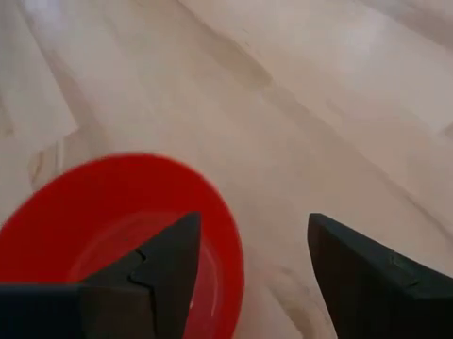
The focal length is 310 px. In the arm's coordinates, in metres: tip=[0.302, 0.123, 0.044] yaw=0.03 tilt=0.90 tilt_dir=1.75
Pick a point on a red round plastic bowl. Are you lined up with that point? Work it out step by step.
Red round plastic bowl: pixel (100, 210)
Spot straight below the gripper: (273, 268)
Offset right in the picture: about -0.092 m
Offset up in the picture: about 0.028 m
Picture right, in the arm's axes = (cos(yaw), sin(yaw)) = (cos(0.03), sin(0.03)) = (1.000, 0.030)
Picture up, in the arm's axes = (-sin(yaw), cos(yaw)) = (-0.030, 1.000)
Move = offset right * picture right + offset up * picture up = -0.092 * (1.000, 0.030) + 0.028 * (-0.030, 1.000) = (-0.093, 0.025) m
Goal = tip + move = (0.302, 0.123) + (-0.093, 0.025) = (0.209, 0.148) m
Length of the move = sqrt((-0.093)^2 + 0.025^2) = 0.096 m
Lined up (within 0.02 m)? 0.096 >= 0.02, so no
